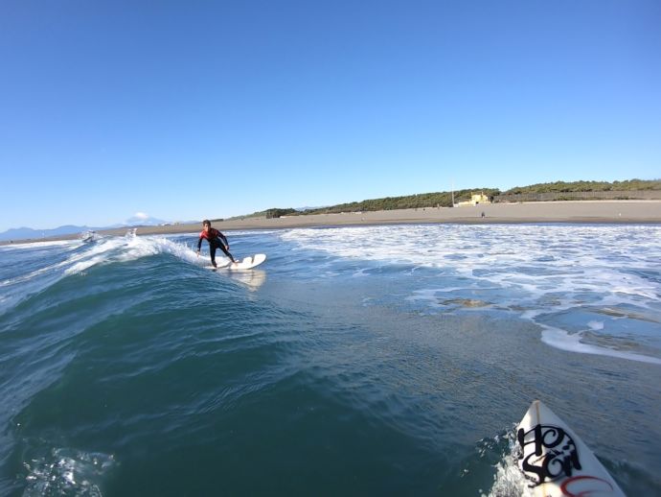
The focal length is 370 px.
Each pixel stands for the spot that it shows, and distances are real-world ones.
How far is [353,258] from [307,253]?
11.4ft

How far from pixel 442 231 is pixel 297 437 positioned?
26720 mm

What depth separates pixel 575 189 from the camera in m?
48.5

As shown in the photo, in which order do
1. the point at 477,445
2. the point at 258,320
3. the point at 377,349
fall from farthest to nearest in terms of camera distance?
1. the point at 258,320
2. the point at 377,349
3. the point at 477,445

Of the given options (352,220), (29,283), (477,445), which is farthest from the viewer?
(352,220)

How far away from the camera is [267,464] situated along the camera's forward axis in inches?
122

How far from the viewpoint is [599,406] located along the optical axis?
12.8 ft

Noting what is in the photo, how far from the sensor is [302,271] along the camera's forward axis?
44.4 ft

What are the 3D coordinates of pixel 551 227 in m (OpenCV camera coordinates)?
(15.69, -1.46, 26.61)

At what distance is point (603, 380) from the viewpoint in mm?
4477

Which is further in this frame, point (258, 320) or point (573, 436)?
point (258, 320)

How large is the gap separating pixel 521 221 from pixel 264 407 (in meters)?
34.5

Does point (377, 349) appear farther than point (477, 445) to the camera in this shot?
Yes

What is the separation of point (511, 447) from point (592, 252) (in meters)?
14.2

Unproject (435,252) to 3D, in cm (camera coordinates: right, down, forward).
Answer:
(461, 19, 1647)

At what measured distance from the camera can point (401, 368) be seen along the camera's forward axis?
488cm

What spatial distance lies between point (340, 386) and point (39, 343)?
221 inches

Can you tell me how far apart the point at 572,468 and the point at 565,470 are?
55mm

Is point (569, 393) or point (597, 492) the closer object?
point (597, 492)

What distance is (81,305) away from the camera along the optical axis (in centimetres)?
815

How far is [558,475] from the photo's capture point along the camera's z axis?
2.68 m

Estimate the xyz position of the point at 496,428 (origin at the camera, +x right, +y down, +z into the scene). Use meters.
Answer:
(1.58, 1.70, 3.55)

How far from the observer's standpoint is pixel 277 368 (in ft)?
15.5
